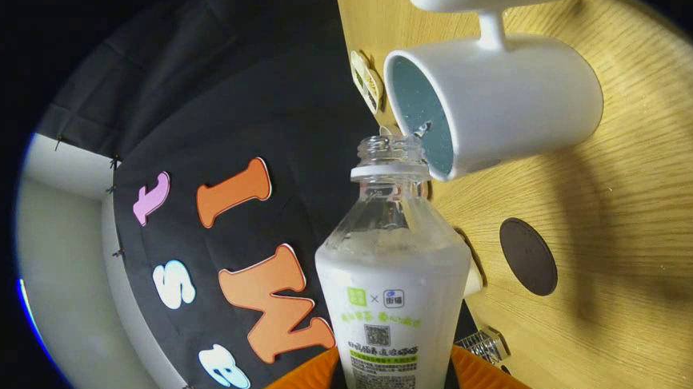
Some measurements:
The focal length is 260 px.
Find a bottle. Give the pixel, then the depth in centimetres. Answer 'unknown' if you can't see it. x=393, y=292, 7.4 centimeters
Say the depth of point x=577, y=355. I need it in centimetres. 14.3
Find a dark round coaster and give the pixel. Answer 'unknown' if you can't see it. x=528, y=256
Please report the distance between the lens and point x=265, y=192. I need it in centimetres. 75.8
